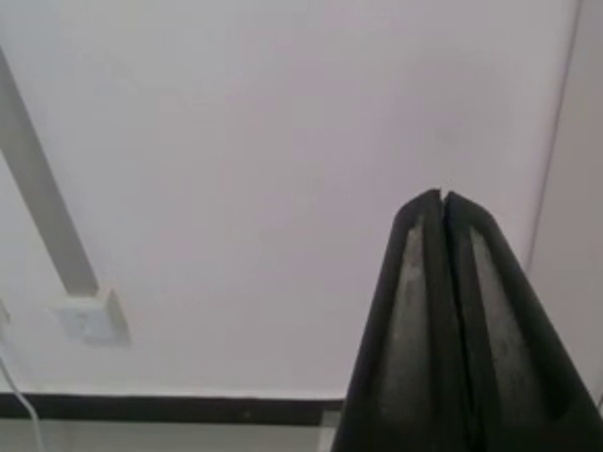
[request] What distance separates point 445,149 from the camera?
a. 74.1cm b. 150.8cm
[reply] a
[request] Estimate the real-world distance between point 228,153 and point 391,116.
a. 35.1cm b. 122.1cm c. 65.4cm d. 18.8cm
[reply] d
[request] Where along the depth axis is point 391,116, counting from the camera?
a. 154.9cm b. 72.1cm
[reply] b
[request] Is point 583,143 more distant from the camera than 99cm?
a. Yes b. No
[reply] b
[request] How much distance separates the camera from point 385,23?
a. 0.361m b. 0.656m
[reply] b
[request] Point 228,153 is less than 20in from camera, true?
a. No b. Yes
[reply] a
